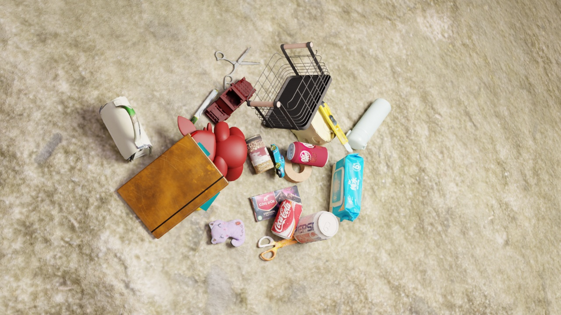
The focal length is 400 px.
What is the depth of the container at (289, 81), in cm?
117.1
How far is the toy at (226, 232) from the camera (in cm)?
108.6
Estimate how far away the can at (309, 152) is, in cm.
119.3
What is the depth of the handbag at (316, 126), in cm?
122.6
